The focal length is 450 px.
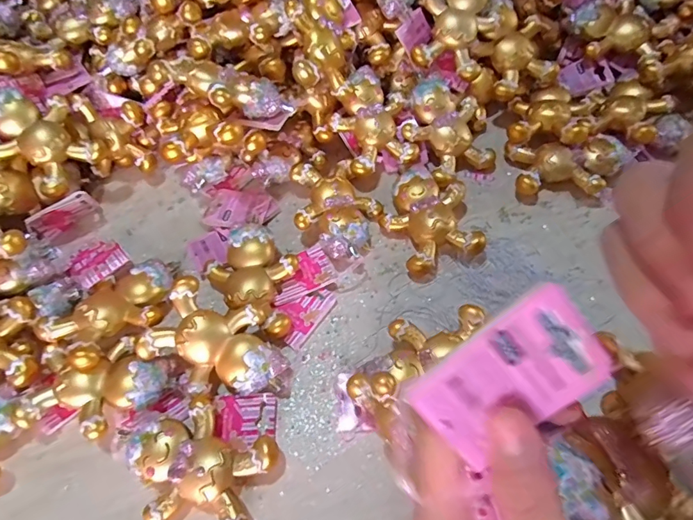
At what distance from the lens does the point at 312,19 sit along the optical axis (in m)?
0.418

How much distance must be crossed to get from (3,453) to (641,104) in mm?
653

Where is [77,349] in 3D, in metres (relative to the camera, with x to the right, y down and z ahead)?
(-0.203, 0.067, 0.342)

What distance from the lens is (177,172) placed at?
19.53 inches

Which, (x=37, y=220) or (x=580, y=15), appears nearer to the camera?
(x=37, y=220)

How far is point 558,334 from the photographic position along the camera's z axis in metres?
0.146

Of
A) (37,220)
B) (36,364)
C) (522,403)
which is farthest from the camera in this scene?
(37,220)

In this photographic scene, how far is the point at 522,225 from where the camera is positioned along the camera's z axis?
437 mm

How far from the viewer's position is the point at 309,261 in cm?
42.1

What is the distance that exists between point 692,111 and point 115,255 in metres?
0.590

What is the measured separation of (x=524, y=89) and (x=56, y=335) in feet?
1.672

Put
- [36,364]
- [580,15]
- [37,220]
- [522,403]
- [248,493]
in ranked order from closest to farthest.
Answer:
[522,403], [248,493], [36,364], [37,220], [580,15]

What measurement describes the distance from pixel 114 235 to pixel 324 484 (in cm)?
31.5

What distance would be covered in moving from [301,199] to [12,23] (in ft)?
1.276

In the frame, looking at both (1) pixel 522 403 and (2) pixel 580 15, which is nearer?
(1) pixel 522 403

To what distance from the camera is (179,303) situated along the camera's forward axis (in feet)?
1.175

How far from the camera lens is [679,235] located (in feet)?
0.401

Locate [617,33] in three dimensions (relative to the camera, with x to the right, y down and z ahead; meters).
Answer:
(0.297, -0.248, 0.497)

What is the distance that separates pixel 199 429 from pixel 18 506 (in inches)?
5.83

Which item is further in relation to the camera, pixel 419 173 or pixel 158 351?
pixel 419 173

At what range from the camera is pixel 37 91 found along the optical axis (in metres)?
0.459

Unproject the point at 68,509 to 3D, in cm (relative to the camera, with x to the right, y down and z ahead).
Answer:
(-20.5, 18.4, 33.4)

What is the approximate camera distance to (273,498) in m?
0.327
